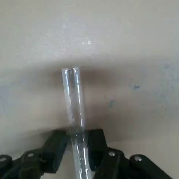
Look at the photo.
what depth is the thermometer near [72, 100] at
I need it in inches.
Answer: That's 6.2 inches.
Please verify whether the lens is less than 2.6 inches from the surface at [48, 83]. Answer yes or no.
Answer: No.
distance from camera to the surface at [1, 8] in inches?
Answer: Roughly 5.4 inches from the viewpoint.
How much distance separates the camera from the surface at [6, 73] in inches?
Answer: I'd estimate 5.9 inches.
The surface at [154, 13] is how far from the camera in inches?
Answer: Close to 5.8 inches.
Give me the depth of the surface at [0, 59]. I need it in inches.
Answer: 5.7 inches or so.
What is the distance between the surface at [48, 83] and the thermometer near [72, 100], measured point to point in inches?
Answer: It comes to 1.3 inches.
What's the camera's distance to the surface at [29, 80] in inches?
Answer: The depth is 6.0 inches.
